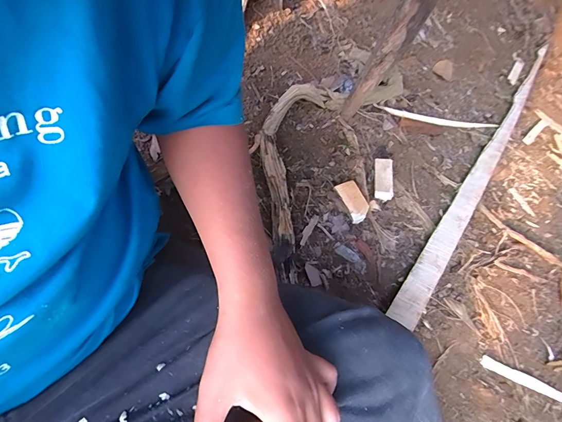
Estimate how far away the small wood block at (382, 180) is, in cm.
74.5
